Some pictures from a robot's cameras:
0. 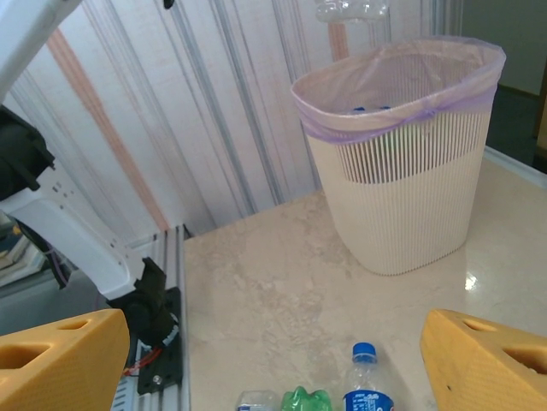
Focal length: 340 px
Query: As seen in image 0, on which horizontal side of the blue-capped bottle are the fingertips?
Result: Left
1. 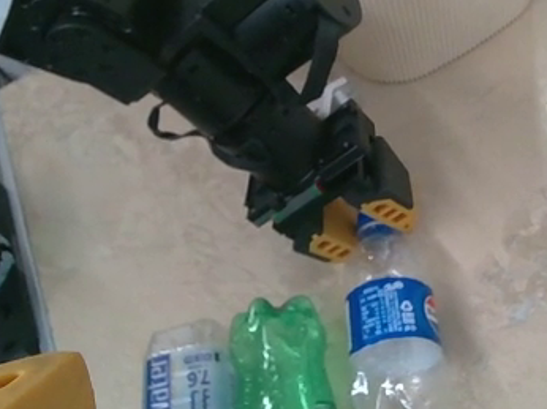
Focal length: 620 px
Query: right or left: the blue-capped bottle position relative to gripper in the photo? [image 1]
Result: Right
